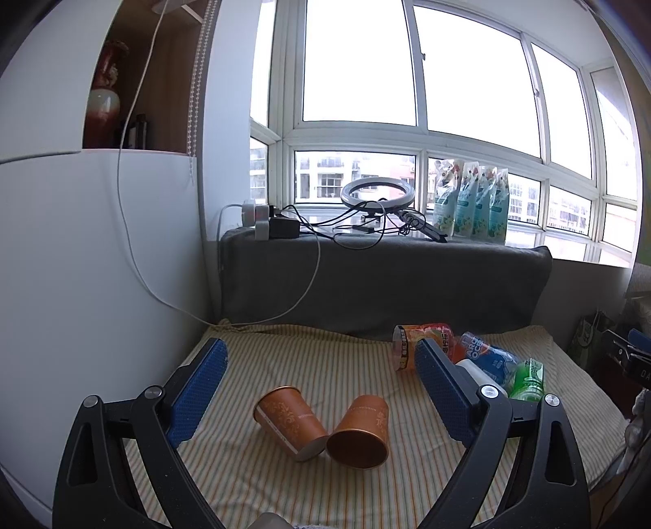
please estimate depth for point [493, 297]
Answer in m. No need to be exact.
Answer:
Roughly 0.51 m.
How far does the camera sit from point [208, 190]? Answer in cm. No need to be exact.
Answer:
Roughly 54 cm.
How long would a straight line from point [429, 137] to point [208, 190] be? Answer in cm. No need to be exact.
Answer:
Roughly 113 cm.
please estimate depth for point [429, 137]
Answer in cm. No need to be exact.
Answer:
Roughly 109 cm.
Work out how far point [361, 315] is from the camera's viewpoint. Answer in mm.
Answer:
Roughly 540 mm.
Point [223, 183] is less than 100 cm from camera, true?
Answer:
Yes.
